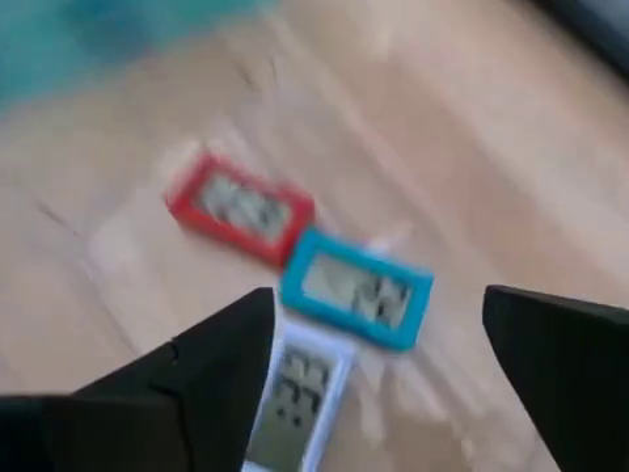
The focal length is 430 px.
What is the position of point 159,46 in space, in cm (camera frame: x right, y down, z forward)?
(-9.6, -11.7, 27.0)

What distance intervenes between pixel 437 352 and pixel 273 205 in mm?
103

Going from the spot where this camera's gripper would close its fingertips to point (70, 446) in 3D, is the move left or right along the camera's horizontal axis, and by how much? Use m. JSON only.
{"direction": "left", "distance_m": 0.041}

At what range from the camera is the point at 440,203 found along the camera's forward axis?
0.22 metres

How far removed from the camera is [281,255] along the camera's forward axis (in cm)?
19.7

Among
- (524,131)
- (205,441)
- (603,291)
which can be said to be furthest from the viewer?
(524,131)

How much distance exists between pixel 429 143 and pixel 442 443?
0.505 feet

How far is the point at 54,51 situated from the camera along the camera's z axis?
0.879 ft

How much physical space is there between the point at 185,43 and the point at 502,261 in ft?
0.75

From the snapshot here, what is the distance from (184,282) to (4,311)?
0.08 m

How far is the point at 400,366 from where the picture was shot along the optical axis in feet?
0.63

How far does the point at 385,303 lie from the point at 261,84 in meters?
0.15

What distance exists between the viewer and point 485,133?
241 mm

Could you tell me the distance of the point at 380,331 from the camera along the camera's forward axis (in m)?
0.18

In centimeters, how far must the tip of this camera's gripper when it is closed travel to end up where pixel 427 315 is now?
10.2

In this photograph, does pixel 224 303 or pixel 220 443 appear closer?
pixel 220 443

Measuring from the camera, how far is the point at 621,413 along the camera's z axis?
59 mm

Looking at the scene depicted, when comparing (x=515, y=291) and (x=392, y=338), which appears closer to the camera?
(x=515, y=291)

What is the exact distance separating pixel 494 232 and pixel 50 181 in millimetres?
235

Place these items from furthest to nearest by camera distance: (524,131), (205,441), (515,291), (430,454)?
(524,131) → (430,454) → (515,291) → (205,441)

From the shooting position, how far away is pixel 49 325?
204mm

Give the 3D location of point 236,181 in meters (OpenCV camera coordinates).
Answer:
(-0.038, -0.027, 0.213)

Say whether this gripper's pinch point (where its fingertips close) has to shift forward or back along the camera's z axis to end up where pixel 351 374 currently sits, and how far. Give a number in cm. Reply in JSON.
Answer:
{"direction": "forward", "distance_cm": 8.3}

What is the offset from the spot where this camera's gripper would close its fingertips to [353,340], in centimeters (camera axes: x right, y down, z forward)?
(0.0, 3.0, 8.8)

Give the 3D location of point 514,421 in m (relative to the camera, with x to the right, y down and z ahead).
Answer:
(0.088, 0.082, 0.182)

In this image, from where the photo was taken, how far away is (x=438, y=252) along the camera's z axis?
0.21 meters
